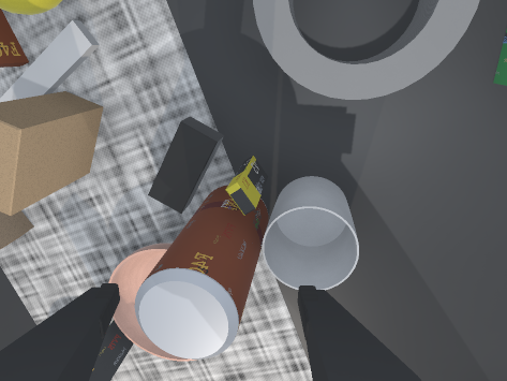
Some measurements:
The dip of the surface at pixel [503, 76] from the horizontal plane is 90 deg.
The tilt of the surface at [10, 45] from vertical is 0 deg.
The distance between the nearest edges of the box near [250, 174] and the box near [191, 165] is 22mm.
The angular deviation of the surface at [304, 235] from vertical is 90 deg.
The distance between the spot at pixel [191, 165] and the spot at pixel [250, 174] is 45mm.
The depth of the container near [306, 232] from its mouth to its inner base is 57mm.
